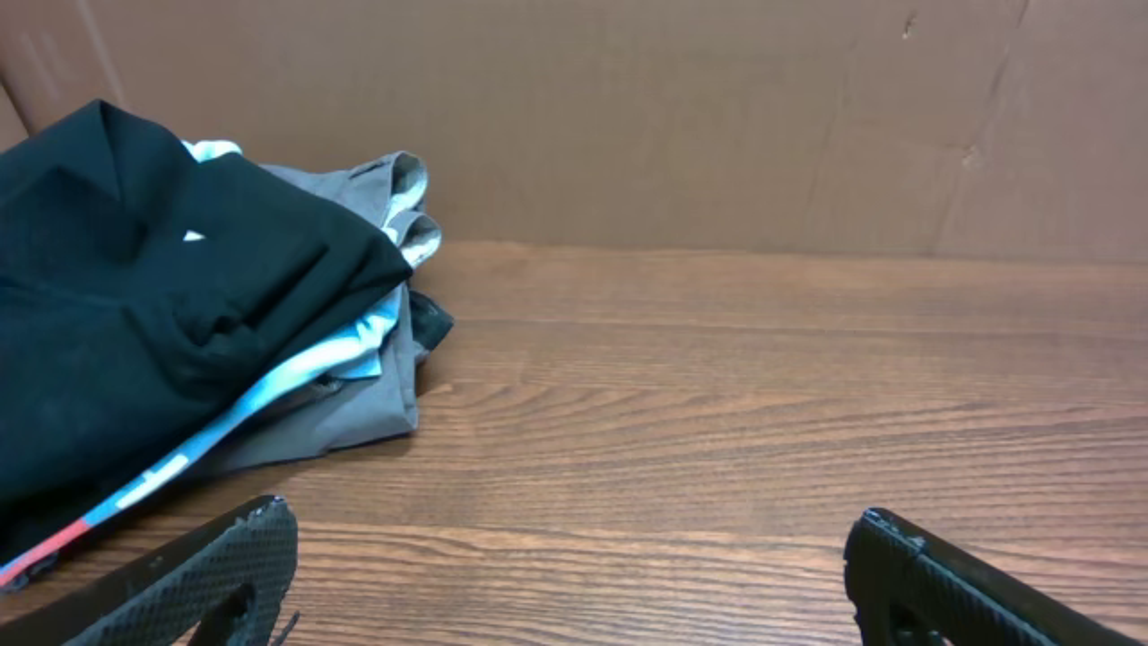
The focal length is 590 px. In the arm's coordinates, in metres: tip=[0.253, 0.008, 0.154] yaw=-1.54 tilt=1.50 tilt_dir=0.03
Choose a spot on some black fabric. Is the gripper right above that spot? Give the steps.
Black fabric: at (153, 316)
Going straight down, the gripper lands: below the image
Gap right in the image ~ -0.184 m
Gap up in the image ~ 0.157 m
Image right, in the arm's axes = (cos(yaw), sin(yaw)) = (cos(-1.54), sin(-1.54)) = (0.031, -1.000)
Image up, in the arm's axes = (-sin(yaw), cos(yaw)) = (1.000, 0.031)
Move = gap right * image right + gap up * image up = -0.184 * (0.031, -1.000) + 0.157 * (1.000, 0.031) = (0.151, 0.189) m
Goal = tip + move = (0.253, 0.008) + (0.151, 0.189) = (0.404, 0.197) m
Distance to move = sqrt(0.151**2 + 0.189**2) = 0.242 m
Lined up (within 0.02 m)? 0.242 >= 0.02, so no
